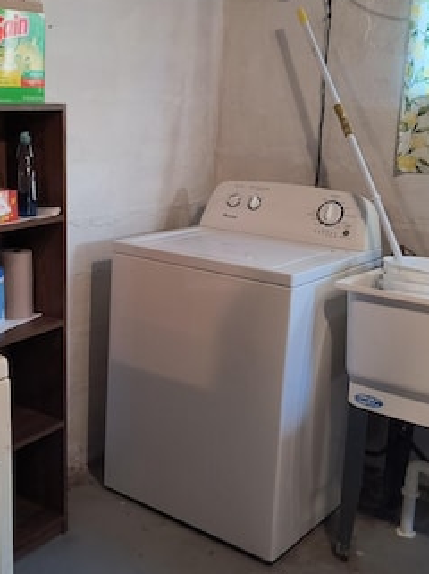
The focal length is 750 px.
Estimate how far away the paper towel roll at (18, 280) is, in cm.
220.1
